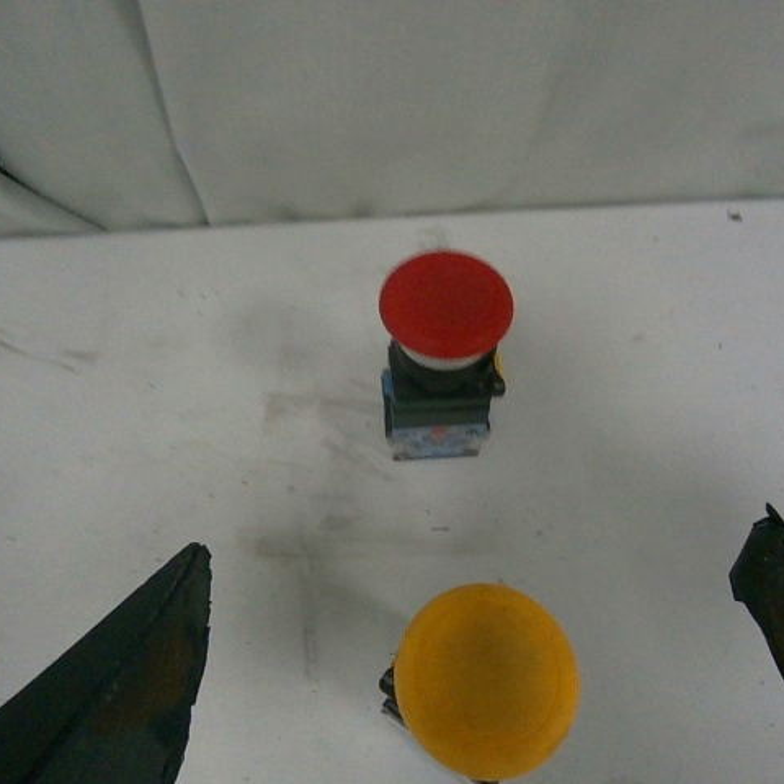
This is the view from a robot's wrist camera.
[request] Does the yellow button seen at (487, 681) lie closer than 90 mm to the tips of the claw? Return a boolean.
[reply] true
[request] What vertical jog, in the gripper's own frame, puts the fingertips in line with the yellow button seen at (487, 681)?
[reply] down by 1.8 in
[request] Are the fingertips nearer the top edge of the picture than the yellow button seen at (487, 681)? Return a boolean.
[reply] true
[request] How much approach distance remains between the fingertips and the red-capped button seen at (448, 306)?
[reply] 3.7 in
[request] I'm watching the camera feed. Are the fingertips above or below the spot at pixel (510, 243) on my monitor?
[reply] below
